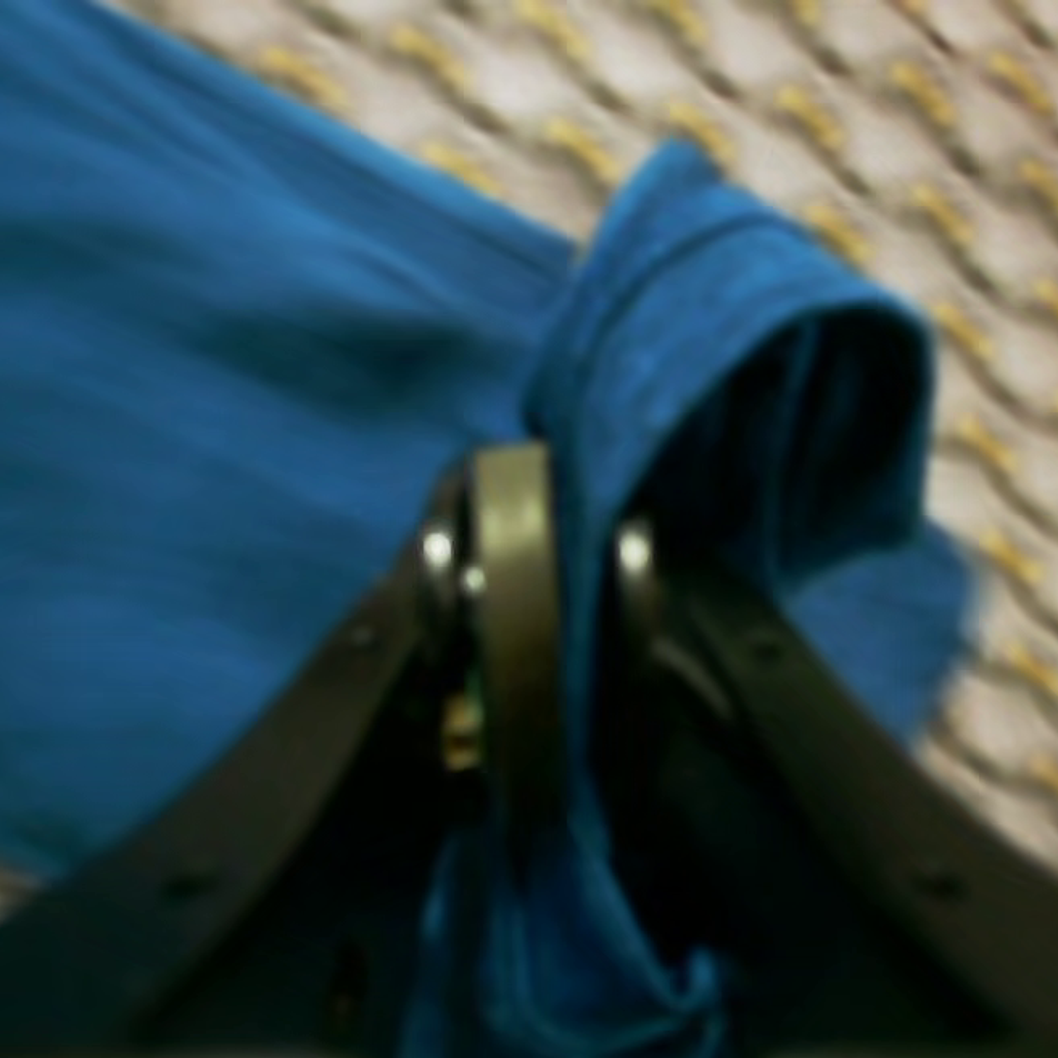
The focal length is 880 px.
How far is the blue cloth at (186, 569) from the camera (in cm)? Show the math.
Physical size ≈ 16.8 cm
Opposite edges: (9, 861), (428, 173)
Size in the image = sqrt((428 - 9)^2 + (861 - 173)^2) = 806 px
Depth = focal length * physical size / size in the image = 880 * 16.8 / 806 = 18.3 cm
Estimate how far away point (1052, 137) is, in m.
0.215
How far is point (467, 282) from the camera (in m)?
0.192
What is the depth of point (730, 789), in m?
0.078
